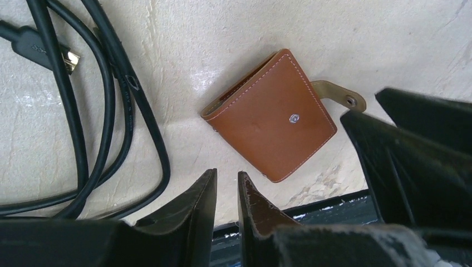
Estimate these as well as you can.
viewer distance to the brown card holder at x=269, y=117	7.1 inches
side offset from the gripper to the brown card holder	1.2 inches to the right
